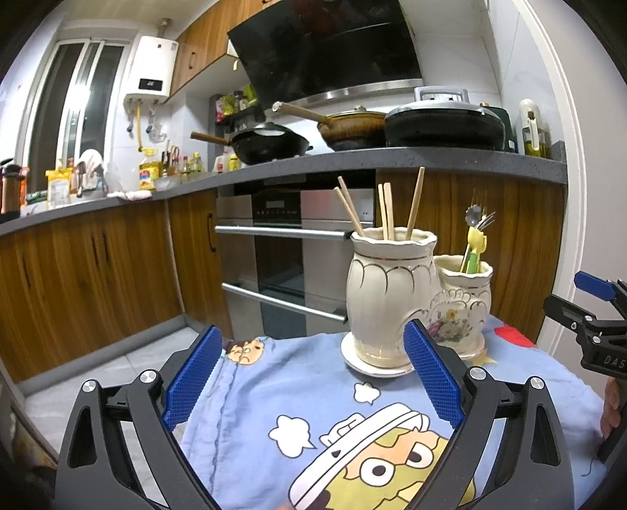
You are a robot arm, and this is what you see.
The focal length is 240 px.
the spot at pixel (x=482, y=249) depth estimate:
0.238 m
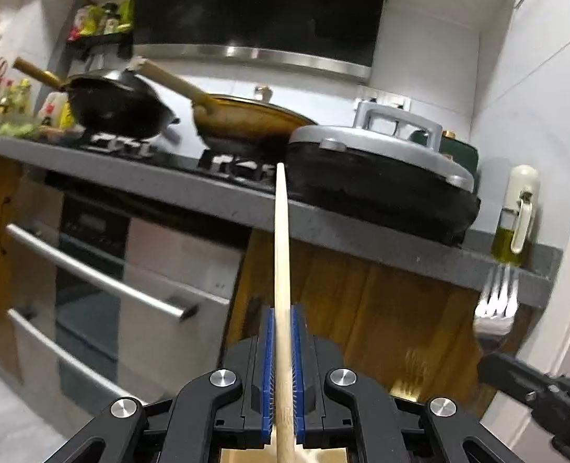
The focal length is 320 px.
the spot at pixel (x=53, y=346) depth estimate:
0.506 m
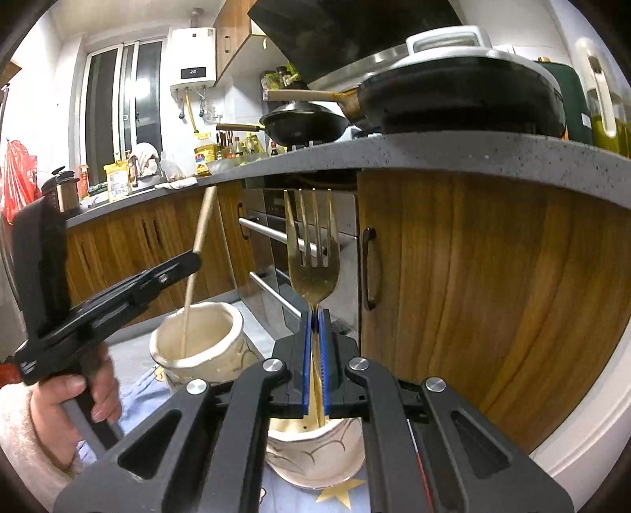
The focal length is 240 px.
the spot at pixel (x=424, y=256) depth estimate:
0.308 m
